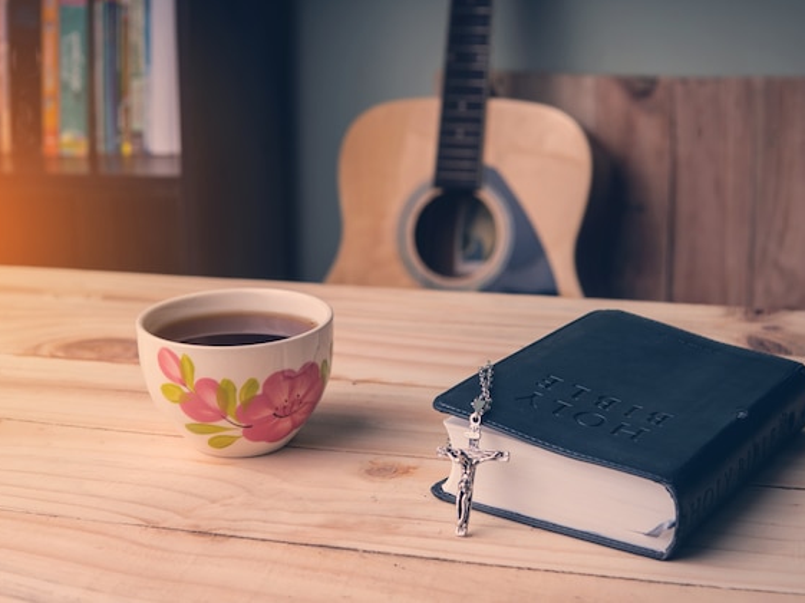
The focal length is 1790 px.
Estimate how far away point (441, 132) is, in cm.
204.2
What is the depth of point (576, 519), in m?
0.928
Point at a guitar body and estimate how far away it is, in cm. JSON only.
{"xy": [505, 193], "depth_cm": 202.4}
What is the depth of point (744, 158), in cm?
214.8
